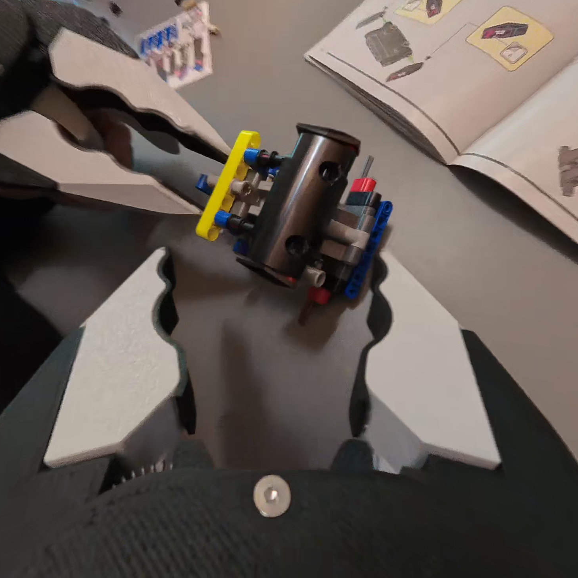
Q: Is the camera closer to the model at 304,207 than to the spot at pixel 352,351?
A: Yes.
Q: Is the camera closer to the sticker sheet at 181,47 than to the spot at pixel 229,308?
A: No.
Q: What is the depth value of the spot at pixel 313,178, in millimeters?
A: Looks like 121 mm.
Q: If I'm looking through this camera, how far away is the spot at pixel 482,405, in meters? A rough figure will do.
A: Close to 0.07 m.
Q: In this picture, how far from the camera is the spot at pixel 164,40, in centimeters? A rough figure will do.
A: 28 cm.
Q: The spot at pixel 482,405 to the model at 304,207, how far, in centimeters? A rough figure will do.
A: Close to 8 cm.
